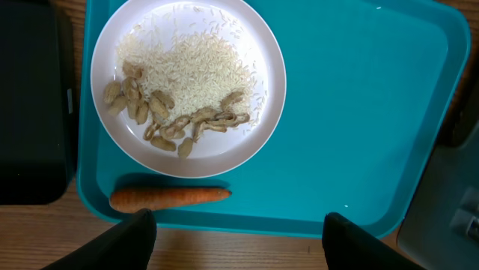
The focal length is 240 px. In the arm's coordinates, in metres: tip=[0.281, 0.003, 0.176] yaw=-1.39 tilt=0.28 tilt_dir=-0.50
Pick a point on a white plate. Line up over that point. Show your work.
White plate: pixel (223, 150)
Spot straight below the gripper: (211, 129)
Offset right in the image ≈ 0.014 m
Offset up in the image ≈ -0.027 m
Image right, in the arm's axes = (cos(yaw), sin(yaw)) = (cos(-1.39), sin(-1.39)) = (0.180, -0.984)
Image up, in the arm's axes = (-sin(yaw), cos(yaw)) = (0.984, 0.180)
Move = offset right × image right + offset up × image up = 0.014 × (0.180, -0.984) + (-0.027) × (0.984, 0.180) = (-0.024, -0.019) m
Goal = tip + move = (0.281, 0.003) + (-0.024, -0.019) = (0.257, -0.016) m
Length of the move = √((-0.024)² + (-0.019)²) = 0.031 m
Lined up before moving (within 0.02 m)? 0.031 ≥ 0.02, so no
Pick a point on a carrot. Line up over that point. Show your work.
Carrot: pixel (130, 199)
Spot straight below the gripper: (211, 129)
Offset right in the image ≈ -0.085 m
Offset up in the image ≈ -0.072 m
Image right, in the arm's axes = (cos(yaw), sin(yaw)) = (cos(-1.39), sin(-1.39)) = (0.180, -0.984)
Image up, in the arm's axes = (-sin(yaw), cos(yaw)) = (0.984, 0.180)
Move = offset right × image right + offset up × image up = -0.085 × (0.180, -0.984) + (-0.072) × (0.984, 0.180) = (-0.086, 0.071) m
Goal = tip + move = (0.281, 0.003) + (-0.086, 0.071) = (0.195, 0.074) m
Length of the move = √((-0.086)² + 0.071²) = 0.112 m
Lined up before moving (within 0.02 m)? 0.112 ≥ 0.02, so no
